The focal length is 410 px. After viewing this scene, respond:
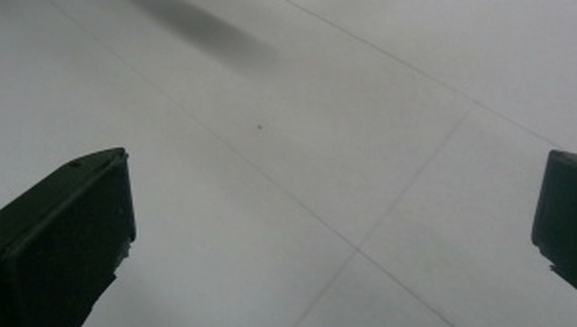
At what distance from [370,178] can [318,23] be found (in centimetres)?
10.1

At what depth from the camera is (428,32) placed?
216mm

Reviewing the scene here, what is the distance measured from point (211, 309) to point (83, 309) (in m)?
0.107

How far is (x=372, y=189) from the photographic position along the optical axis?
184 millimetres

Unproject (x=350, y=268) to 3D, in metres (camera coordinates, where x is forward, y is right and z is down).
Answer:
(0.172, 0.026, 0.043)

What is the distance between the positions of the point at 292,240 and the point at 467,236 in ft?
0.242

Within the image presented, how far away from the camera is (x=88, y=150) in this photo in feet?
0.716

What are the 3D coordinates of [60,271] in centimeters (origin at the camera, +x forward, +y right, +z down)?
(6.6, -3.6, 1.7)

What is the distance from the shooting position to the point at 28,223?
0.062 m

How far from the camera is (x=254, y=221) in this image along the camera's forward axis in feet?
0.613

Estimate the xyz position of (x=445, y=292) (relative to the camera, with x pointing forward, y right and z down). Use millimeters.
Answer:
(162, 62, 51)

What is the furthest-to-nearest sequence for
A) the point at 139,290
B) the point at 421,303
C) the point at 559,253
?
the point at 139,290 → the point at 421,303 → the point at 559,253

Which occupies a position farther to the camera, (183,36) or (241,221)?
(183,36)

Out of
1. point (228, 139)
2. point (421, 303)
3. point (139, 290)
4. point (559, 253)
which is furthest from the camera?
point (228, 139)

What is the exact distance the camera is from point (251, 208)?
19.0 centimetres

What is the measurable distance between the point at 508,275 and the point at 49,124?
0.243m

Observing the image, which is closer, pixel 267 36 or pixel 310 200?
pixel 310 200

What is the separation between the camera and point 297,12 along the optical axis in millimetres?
238

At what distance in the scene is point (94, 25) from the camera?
10.25 inches

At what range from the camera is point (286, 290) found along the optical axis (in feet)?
0.565

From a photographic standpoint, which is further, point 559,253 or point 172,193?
point 172,193

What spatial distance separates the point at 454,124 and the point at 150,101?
161mm

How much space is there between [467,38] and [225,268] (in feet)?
0.555
